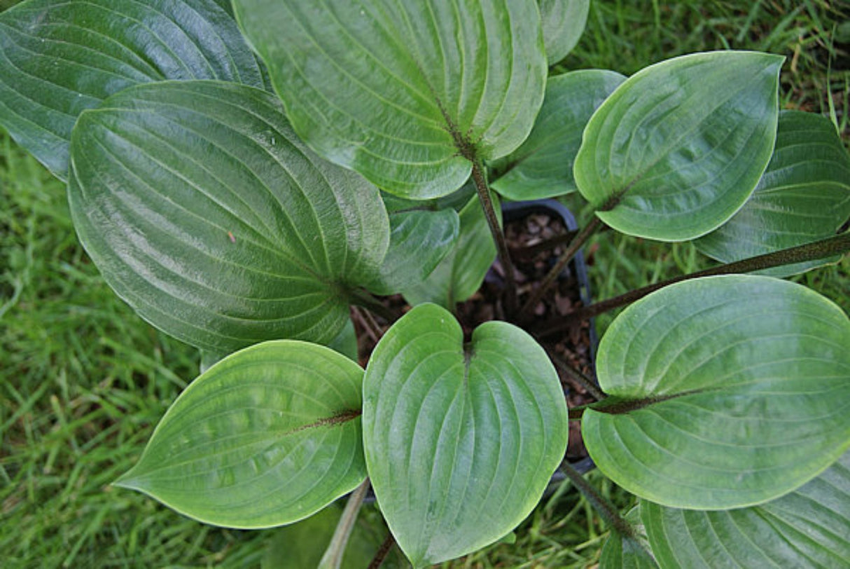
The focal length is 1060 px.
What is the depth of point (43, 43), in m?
0.448
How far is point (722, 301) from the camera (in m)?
0.420
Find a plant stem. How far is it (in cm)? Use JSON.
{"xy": [496, 235], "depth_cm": 49.3}
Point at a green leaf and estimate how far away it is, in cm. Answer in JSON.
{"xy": [219, 214], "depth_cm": 42.3}
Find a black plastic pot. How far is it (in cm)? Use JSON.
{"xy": [568, 271], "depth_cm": 61.0}
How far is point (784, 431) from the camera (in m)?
0.401
